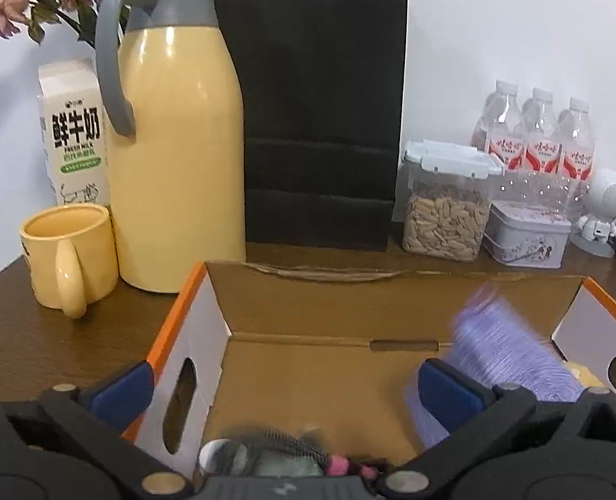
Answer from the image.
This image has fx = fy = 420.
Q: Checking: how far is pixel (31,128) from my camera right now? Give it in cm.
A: 58.1
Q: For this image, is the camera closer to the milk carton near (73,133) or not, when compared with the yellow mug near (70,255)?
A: no
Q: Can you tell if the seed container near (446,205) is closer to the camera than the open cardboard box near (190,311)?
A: no
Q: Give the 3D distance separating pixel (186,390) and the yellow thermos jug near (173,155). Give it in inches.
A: 8.0
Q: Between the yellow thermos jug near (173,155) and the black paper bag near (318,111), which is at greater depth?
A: black paper bag
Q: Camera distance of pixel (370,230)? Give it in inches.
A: 19.6
